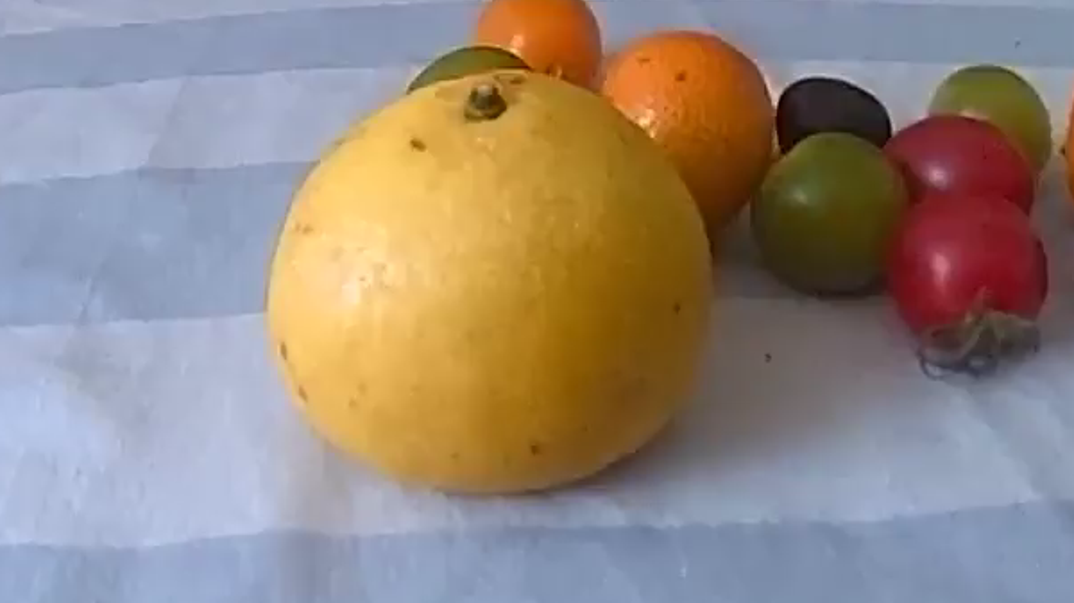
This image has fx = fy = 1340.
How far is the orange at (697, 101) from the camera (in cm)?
24.9
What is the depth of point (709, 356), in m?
0.23
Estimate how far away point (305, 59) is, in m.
0.34
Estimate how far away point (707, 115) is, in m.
0.23
